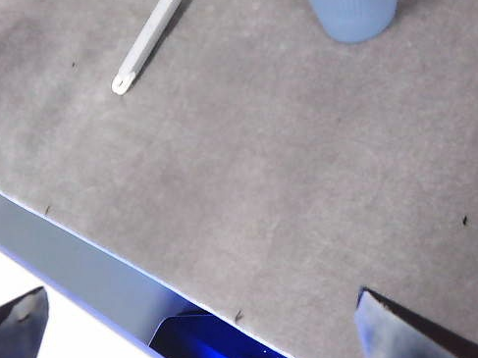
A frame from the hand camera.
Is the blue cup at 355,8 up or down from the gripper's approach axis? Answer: Up.
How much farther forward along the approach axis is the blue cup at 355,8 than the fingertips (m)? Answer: Approximately 0.207m.
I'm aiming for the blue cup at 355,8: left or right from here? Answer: Right.
